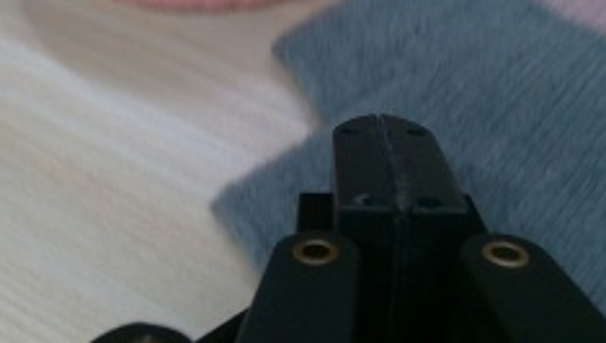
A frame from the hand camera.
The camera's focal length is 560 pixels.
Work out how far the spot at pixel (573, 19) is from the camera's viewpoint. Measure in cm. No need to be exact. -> 15 cm
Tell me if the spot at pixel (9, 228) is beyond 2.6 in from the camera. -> yep
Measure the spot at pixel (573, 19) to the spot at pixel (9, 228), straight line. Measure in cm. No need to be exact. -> 15 cm
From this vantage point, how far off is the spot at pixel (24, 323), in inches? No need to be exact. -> 5 in
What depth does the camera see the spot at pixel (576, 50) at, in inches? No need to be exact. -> 6 in
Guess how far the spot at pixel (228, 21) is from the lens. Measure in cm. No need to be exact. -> 15 cm
